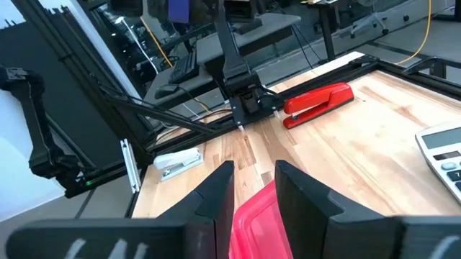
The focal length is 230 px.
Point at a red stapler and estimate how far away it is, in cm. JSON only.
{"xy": [325, 98], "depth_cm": 55.3}
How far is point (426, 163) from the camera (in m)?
0.356
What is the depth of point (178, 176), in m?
0.581
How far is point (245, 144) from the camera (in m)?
0.589
